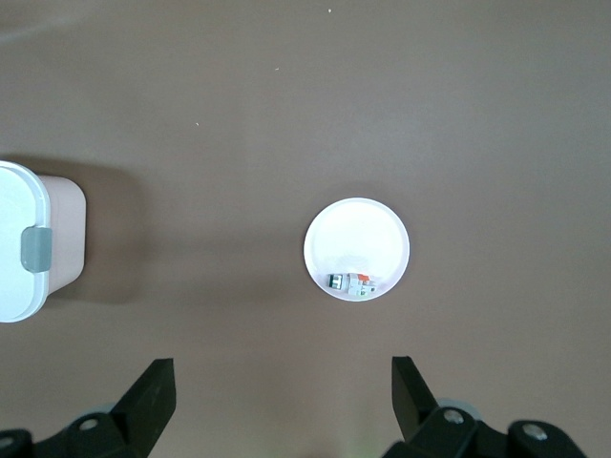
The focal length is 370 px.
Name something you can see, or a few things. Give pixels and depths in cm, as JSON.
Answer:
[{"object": "white lidded box", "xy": [20, 206], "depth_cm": 51.9}, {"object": "pale pink plate", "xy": [358, 235], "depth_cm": 66.2}, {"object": "green cap", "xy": [333, 281], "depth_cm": 64.8}]

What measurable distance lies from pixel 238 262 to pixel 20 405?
0.53 m

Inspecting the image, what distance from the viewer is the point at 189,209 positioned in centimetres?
66.9

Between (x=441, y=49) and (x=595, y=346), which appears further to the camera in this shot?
(x=595, y=346)

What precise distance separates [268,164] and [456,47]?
0.38 metres

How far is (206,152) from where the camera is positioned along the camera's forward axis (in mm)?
655

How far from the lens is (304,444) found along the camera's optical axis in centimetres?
72.1

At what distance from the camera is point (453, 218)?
654mm

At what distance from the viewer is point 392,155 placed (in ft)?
2.11

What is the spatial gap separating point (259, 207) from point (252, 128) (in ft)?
0.46

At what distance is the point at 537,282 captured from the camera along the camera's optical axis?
2.175 ft

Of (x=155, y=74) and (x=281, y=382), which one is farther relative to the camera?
(x=281, y=382)

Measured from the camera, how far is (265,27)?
62.4 centimetres

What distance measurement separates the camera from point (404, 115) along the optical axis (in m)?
0.63

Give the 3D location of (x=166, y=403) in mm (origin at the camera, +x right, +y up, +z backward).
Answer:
(-55, -67, -142)

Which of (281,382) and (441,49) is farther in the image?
(281,382)

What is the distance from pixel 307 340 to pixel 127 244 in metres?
0.38

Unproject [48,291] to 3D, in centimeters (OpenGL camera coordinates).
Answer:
(-39.5, -9.3, -55.7)
